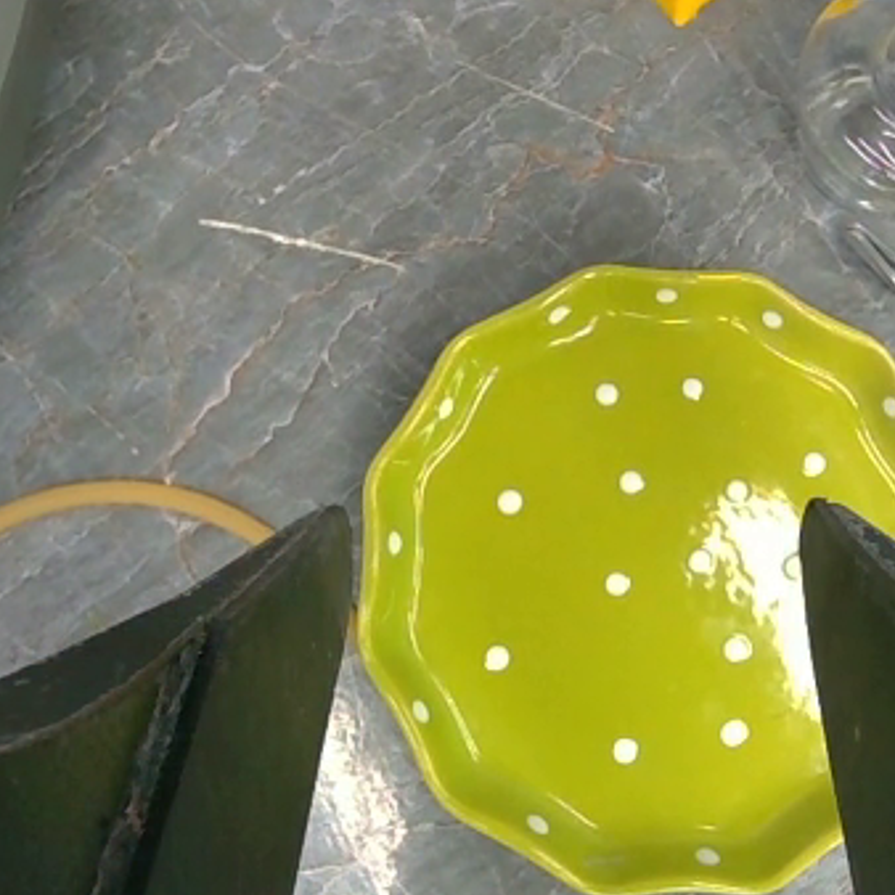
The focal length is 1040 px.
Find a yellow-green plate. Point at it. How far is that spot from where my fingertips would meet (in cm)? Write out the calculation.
Where the fingertips would meet: at (575, 533), depth ≈ 14.9 cm
Yellow-green plate: at (610, 454), depth ≈ 33.8 cm
Forward = object depth - fingertip depth = 33.8 - 14.9 = 18.9 cm
Right of the fingertips ≈ 0.9 cm
Down from the fingertips ≈ -0.2 cm
Total distance = √(forward² + right² + down²) = √(18.9² + 0.9² + (-0.2)²) = 18.9 cm
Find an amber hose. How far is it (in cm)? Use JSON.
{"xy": [91, 493], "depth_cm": 32.4}
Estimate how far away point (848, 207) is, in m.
0.37
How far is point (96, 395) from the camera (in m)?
0.33
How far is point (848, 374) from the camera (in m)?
0.34
